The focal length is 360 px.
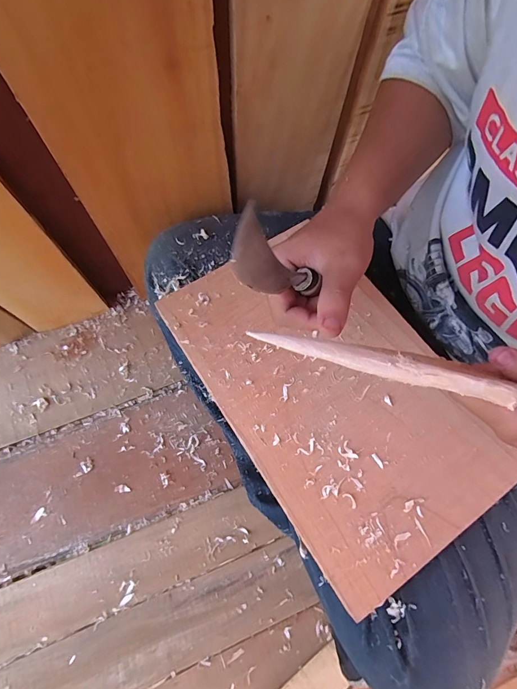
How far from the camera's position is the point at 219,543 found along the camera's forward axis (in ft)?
1.650

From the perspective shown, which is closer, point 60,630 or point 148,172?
point 148,172

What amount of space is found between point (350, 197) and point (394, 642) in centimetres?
35.2

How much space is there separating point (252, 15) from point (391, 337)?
0.299m

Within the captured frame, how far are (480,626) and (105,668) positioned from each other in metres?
0.450

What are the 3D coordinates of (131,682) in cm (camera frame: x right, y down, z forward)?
(-16.2, 42.9, 44.9)

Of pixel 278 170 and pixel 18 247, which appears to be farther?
pixel 278 170

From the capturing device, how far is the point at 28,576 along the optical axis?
0.484 m

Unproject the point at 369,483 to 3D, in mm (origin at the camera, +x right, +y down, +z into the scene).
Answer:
(96, 120, 313)

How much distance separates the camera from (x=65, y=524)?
50.4 centimetres

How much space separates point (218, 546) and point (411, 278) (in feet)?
1.423

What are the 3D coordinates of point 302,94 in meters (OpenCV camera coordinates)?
(0.046, -0.263, 0.384)

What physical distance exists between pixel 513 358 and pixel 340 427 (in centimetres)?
14.7

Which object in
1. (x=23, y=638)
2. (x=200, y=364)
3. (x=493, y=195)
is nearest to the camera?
(x=493, y=195)

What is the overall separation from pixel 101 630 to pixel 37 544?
143 mm

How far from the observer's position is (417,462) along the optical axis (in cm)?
32.1

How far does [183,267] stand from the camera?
0.405m

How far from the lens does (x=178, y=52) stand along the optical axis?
0.297m

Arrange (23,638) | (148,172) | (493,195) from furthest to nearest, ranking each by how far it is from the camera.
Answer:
(23,638) → (148,172) → (493,195)

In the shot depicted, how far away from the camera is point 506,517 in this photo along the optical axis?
339 millimetres

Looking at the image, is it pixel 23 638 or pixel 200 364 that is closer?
pixel 200 364

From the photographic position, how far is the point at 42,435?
1.762 feet

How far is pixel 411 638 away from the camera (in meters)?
0.282
